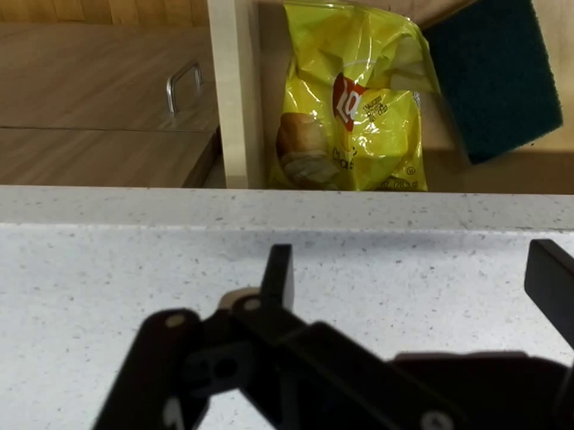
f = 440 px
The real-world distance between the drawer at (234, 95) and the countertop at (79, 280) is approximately 11.9 cm.
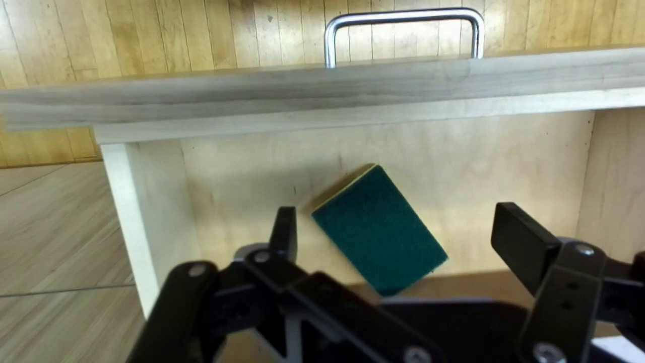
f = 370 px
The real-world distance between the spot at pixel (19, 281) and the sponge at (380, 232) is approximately 39.3 cm.
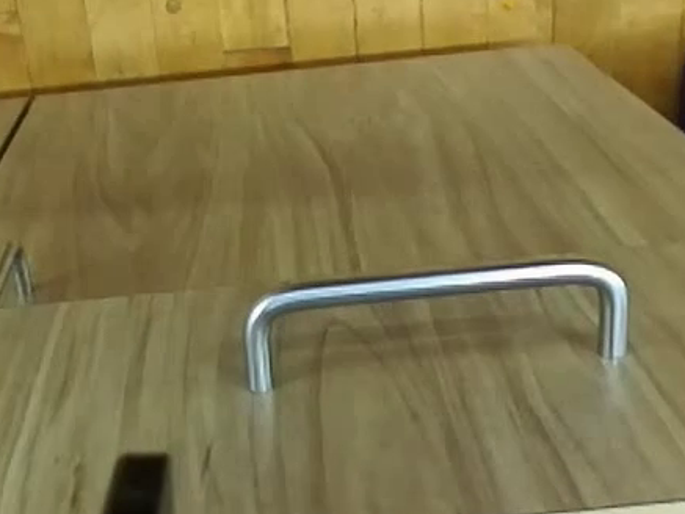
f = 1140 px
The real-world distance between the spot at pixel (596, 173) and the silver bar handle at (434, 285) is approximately 36.0 cm.
